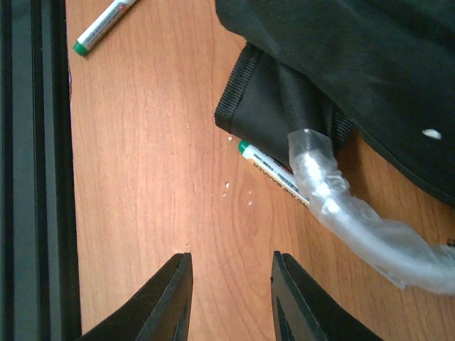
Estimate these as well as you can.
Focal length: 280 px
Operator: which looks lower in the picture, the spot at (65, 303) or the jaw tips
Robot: In the picture, the spot at (65, 303) appears lower than the jaw tips.
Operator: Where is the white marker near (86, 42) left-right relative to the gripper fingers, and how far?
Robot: Centering the tool tip on the white marker near (86, 42) calls for a sideways translation of 0.116 metres to the left.
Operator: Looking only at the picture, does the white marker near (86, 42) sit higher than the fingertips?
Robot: Yes.
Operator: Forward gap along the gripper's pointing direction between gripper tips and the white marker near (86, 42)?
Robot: Along the gripper's pointing direction, the white marker near (86, 42) lies ahead of the fingertips by 0.168 metres.
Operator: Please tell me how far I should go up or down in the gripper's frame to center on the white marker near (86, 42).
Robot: The gripper's vertical error to the white marker near (86, 42), expressed in its own frame, is 0.068 metres up.
